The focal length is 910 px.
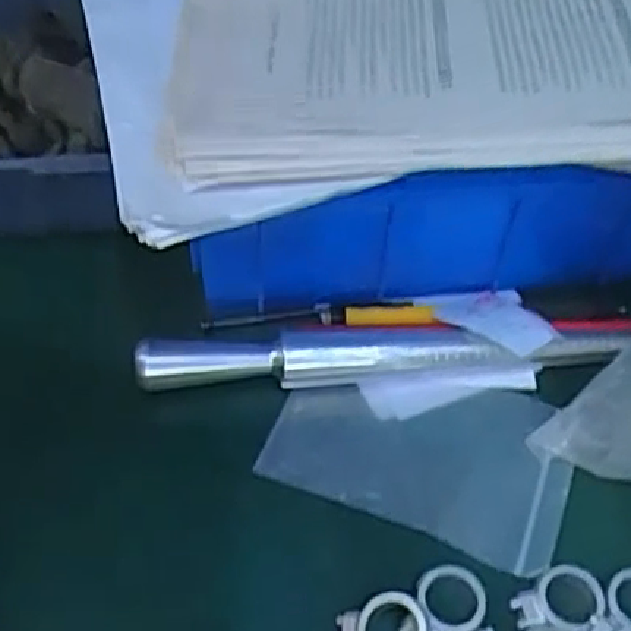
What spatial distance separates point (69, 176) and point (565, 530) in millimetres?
260

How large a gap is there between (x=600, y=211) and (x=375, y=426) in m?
0.132

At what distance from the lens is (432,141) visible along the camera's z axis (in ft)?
1.078

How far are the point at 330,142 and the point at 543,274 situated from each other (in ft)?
0.462

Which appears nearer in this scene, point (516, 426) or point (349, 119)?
point (349, 119)

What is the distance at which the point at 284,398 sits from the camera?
1.286 feet

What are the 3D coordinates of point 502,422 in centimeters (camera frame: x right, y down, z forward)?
(8.2, 4.7, 39.2)

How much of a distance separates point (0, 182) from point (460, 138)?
0.208 meters

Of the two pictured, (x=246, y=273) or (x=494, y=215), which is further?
(x=246, y=273)

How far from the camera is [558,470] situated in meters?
0.377

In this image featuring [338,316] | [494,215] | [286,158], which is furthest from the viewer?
[338,316]

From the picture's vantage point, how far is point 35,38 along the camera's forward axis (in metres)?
0.480

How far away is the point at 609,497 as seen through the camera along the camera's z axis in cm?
36.7

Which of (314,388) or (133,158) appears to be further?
(314,388)

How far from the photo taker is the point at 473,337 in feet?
1.313

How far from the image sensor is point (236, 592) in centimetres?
33.8

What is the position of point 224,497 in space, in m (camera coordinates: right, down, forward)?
(-0.037, 0.075, 0.374)

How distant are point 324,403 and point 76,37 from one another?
235mm

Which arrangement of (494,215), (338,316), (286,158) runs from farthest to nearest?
(338,316)
(494,215)
(286,158)

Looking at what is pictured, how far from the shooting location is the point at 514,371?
1.314ft

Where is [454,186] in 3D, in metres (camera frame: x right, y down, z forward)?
(0.055, -0.051, 0.357)

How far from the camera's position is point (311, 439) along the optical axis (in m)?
0.384

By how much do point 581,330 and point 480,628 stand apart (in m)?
0.146
